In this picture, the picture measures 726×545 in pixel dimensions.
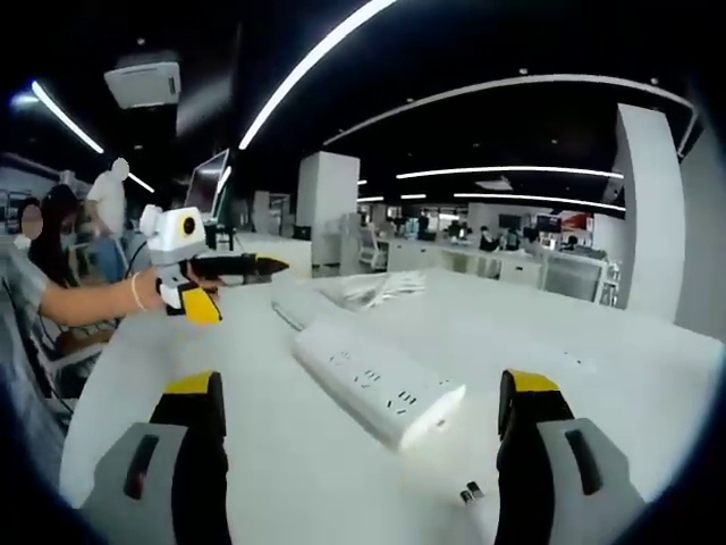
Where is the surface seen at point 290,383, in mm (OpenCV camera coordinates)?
(-77, 121, 234)

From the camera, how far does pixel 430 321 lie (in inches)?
17.37

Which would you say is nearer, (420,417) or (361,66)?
(420,417)

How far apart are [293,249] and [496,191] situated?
4.751 meters

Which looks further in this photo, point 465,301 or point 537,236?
point 537,236

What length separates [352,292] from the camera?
1.774ft

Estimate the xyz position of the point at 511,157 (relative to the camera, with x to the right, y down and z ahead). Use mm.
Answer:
(2818, -2167, 3510)

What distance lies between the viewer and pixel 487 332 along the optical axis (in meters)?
0.389

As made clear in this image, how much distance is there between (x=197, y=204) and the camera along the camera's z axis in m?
0.726

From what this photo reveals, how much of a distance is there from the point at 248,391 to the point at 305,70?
107.49 inches

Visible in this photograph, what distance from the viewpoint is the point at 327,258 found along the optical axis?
15.409ft

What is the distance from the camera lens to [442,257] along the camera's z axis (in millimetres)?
2681

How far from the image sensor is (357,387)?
0.673 ft

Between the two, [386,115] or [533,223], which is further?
[533,223]

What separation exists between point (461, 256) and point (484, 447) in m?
2.853

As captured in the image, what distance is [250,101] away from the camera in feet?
8.493

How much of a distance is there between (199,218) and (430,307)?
0.483 meters
